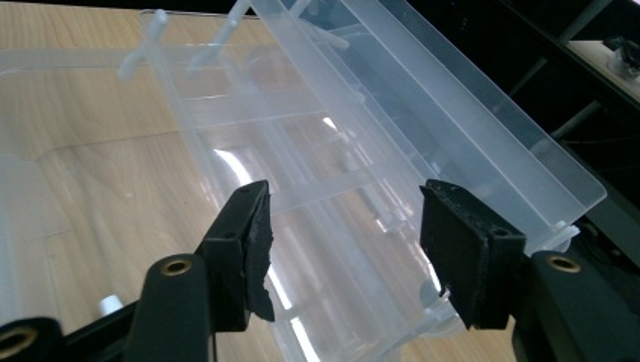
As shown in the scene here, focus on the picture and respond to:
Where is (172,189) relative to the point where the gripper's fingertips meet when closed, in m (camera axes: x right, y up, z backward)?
(-0.156, -0.002, -0.216)

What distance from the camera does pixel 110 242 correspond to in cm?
28.0

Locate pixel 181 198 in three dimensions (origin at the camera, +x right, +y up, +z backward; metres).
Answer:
(-0.136, -0.017, -0.325)

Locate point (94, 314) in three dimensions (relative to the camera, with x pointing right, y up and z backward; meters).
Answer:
(-0.169, -0.101, -0.245)

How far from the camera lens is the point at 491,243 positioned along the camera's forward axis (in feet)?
0.223

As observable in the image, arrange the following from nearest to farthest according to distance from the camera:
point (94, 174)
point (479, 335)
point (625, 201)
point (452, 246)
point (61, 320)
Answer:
point (452, 246)
point (61, 320)
point (94, 174)
point (479, 335)
point (625, 201)

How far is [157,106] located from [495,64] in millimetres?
1918

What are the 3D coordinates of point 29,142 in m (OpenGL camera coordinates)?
(-0.273, 0.036, -0.307)

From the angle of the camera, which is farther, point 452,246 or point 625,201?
point 625,201

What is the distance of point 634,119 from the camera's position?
0.747m

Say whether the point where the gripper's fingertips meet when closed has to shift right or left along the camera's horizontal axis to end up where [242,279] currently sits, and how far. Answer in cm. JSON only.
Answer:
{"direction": "left", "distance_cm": 2.6}

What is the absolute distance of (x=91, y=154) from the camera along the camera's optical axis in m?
0.321

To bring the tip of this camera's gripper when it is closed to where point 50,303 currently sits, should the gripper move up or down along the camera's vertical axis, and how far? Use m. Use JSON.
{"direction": "down", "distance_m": 0.084}

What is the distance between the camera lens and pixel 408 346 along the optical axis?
0.316 meters

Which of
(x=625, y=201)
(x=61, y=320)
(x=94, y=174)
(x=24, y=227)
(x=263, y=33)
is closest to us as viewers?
(x=61, y=320)

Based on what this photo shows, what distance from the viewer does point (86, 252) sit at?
26.8 centimetres

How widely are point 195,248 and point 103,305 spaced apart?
0.081 meters

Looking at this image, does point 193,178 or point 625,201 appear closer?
point 193,178

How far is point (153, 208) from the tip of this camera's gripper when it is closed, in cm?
25.8

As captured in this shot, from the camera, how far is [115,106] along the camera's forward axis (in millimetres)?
365

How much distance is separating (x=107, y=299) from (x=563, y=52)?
3.466 feet

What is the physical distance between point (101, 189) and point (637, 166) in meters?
1.868

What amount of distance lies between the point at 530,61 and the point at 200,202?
1905 millimetres

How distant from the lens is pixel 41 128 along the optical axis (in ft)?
1.047

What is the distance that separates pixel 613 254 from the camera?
1.596 m

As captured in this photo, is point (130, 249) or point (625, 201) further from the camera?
point (625, 201)

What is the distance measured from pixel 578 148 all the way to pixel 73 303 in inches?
73.44
